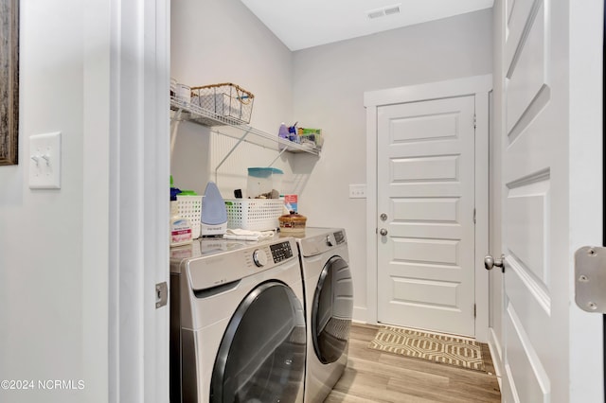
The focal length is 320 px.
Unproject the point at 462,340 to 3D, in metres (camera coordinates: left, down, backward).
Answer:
(-1.21, 1.06, -2.40)

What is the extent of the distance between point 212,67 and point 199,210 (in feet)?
3.45

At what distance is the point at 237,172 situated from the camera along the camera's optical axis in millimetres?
2266

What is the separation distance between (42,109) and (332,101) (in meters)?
2.46

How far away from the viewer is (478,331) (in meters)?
2.38

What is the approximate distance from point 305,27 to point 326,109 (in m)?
0.68

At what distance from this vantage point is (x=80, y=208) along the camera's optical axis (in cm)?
58

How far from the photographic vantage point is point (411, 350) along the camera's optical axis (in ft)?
7.34

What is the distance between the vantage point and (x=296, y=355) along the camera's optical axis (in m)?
1.29

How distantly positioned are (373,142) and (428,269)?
1138mm

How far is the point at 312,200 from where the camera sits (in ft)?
9.65

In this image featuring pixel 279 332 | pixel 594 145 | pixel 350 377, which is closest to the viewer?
pixel 594 145

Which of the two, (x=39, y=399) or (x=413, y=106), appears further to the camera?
(x=413, y=106)

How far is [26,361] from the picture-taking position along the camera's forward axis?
2.24 feet

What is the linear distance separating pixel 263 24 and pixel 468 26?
1594mm

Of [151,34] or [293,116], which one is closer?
[151,34]

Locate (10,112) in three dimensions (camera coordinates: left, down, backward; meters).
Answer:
(0.63, -0.19, -0.68)

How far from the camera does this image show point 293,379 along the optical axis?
1.28 metres

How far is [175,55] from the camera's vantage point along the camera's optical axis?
173cm

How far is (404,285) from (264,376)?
1.80m

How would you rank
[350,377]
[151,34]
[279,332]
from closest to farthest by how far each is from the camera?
[151,34]
[279,332]
[350,377]

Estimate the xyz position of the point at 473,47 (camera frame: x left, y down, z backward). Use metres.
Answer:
(-1.30, -1.17, -2.40)

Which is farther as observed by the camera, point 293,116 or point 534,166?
point 293,116
